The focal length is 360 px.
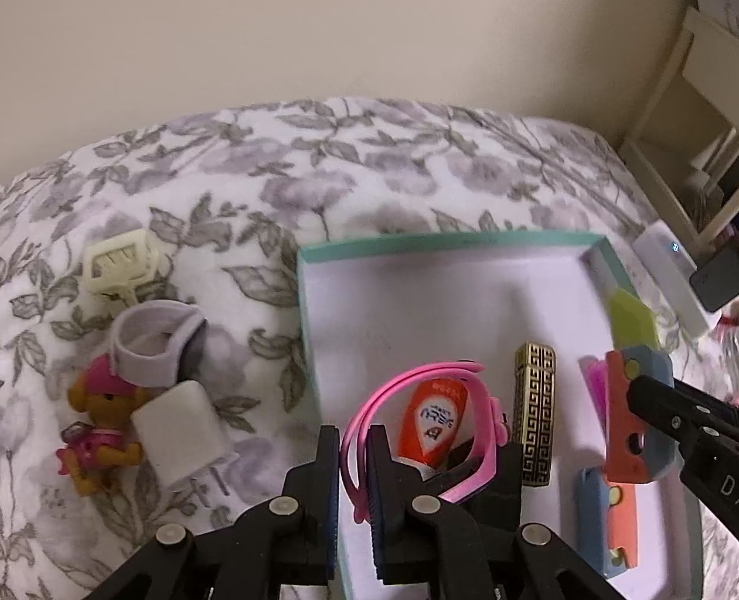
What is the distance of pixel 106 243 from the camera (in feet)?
0.632

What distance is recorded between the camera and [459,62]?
337 millimetres

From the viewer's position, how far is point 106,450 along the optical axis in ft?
0.436

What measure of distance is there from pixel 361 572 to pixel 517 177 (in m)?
0.327

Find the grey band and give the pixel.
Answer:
[156, 346]

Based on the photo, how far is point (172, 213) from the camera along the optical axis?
238 mm

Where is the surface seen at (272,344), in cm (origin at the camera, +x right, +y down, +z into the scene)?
(-5.5, 2.5, 19.8)

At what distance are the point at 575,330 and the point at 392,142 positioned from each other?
21.8 centimetres

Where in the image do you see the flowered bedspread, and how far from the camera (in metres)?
(56, 246), 0.215 metres

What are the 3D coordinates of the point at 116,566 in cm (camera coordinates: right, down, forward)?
(-13.7, 14.0, 11.8)

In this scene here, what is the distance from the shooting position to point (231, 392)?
181 millimetres

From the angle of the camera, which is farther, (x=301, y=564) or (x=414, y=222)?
(x=414, y=222)

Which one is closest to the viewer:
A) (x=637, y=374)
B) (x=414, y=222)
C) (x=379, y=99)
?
(x=637, y=374)

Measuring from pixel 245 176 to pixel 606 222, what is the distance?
0.329 meters

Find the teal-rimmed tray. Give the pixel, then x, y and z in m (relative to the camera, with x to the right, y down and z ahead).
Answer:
[443, 242], at (0.045, -0.036, 0.216)

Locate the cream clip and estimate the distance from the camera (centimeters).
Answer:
[121,261], 19.1 centimeters

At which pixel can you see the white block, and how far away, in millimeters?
[179,434], 140 millimeters

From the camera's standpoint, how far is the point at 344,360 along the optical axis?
0.194 meters

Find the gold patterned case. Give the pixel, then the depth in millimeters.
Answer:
(535, 411), 172 millimeters

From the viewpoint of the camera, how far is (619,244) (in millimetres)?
279

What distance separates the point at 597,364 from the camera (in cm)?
20.0

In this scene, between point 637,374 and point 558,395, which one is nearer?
point 637,374

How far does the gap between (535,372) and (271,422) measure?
0.146 meters
